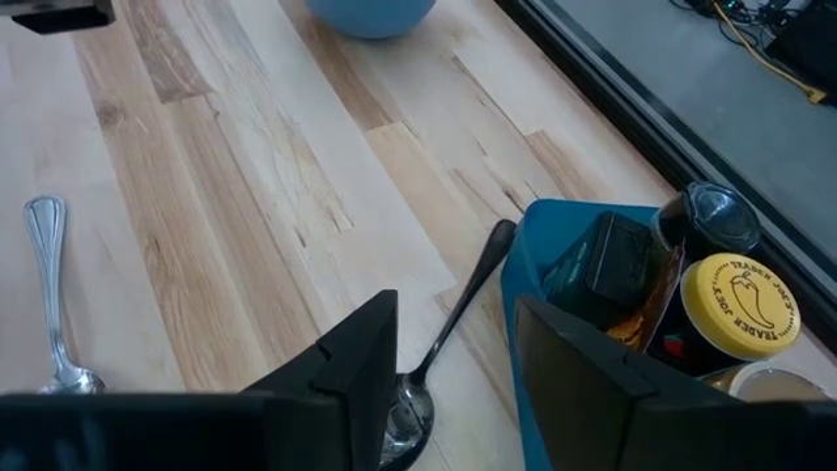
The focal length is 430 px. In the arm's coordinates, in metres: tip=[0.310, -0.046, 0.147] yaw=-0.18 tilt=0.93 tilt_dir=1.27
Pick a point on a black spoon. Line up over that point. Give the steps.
Black spoon: at (411, 418)
Spot straight below the gripper: (398, 411)
Gap right in the image: about 0.007 m
Gap up in the image: about -0.003 m
Image right, in the arm's axes = (cos(yaw), sin(yaw)) = (cos(-0.18), sin(-0.18)) = (0.984, -0.179)
Image up, in the arm's axes = (-sin(yaw), cos(yaw)) = (0.179, 0.984)
Move = gap right * image right + gap up * image up = 0.007 * (0.984, -0.179) + (-0.003) * (0.179, 0.984) = (0.006, -0.004) m
Goal = tip + move = (0.310, -0.046) + (0.006, -0.004) = (0.316, -0.050) m
Distance to move = sqrt(0.006^2 + (-0.004)^2) = 0.007 m
Already lined up (within 0.02 m)? 0.007 < 0.02, so yes
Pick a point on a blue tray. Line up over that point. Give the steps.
Blue tray: at (556, 220)
Spot straight below the gripper: (398, 411)
Gap right in the image: about 0.093 m
Gap up in the image: about 0.109 m
Image right, in the arm's axes = (cos(yaw), sin(yaw)) = (cos(-0.18), sin(-0.18)) = (0.984, -0.179)
Image up, in the arm's axes = (-sin(yaw), cos(yaw)) = (0.179, 0.984)
Move = gap right * image right + gap up * image up = 0.093 * (0.984, -0.179) + 0.109 * (0.179, 0.984) = (0.111, 0.091) m
Goal = tip + move = (0.310, -0.046) + (0.111, 0.091) = (0.421, 0.045) m
Distance to move = sqrt(0.111^2 + 0.091^2) = 0.144 m
Already lined up (within 0.02 m)? 0.144 >= 0.02, so no
